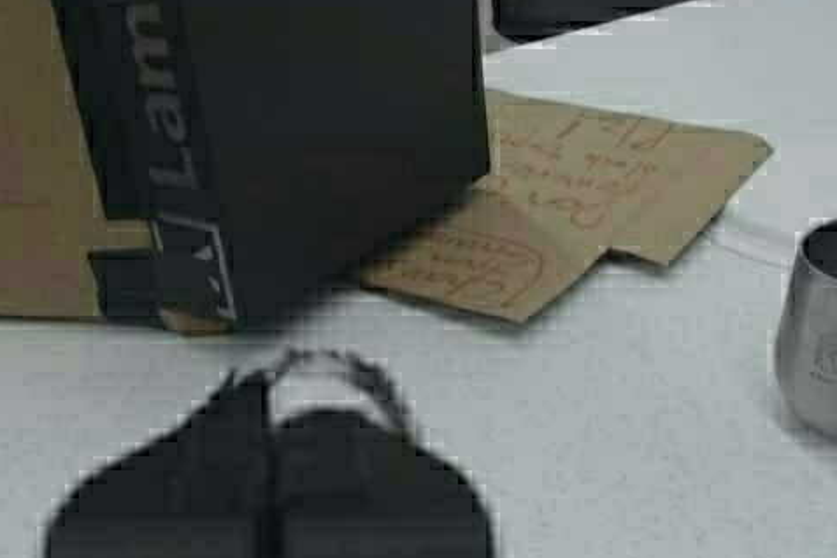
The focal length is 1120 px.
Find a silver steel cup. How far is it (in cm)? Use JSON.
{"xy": [808, 330], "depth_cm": 57.9}
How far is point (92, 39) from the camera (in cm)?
65.9
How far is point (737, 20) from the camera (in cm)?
108.2
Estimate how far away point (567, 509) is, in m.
0.59
